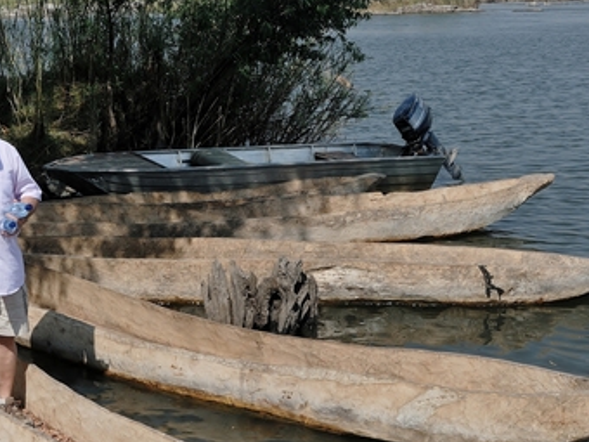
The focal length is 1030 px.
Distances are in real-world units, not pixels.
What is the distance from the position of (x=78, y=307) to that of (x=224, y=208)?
3.08 metres

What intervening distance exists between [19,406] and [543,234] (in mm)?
7219

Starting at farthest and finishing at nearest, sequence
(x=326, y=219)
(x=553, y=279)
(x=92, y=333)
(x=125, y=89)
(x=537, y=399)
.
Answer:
(x=125, y=89), (x=326, y=219), (x=553, y=279), (x=92, y=333), (x=537, y=399)

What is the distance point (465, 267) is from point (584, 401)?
3665mm

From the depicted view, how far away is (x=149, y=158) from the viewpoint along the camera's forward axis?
11.7m

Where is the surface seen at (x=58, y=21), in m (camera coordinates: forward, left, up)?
(13.22, 3.06, 2.59)

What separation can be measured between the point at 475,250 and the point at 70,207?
4026mm

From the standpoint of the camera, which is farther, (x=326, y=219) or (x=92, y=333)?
(x=326, y=219)

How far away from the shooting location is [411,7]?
57.2 meters

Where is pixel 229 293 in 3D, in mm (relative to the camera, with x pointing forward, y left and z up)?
(7317, 464, -520)

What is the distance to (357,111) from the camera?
571 inches

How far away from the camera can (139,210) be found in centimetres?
1035

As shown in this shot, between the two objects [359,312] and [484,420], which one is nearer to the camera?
[484,420]

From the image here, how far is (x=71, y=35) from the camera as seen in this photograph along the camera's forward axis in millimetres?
13269

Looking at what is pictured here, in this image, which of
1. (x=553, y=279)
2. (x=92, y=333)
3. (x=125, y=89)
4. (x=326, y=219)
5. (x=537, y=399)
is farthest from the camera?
(x=125, y=89)

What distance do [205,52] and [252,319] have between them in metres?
6.48

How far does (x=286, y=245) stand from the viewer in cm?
918

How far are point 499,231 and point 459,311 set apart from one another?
3.14 metres

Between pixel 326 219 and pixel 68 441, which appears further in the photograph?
pixel 326 219

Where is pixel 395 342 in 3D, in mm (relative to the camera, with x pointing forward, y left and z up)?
(8121, -794, -954)

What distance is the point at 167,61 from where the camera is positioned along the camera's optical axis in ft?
43.7

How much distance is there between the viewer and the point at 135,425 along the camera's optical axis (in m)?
4.94

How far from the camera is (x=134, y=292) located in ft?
28.1
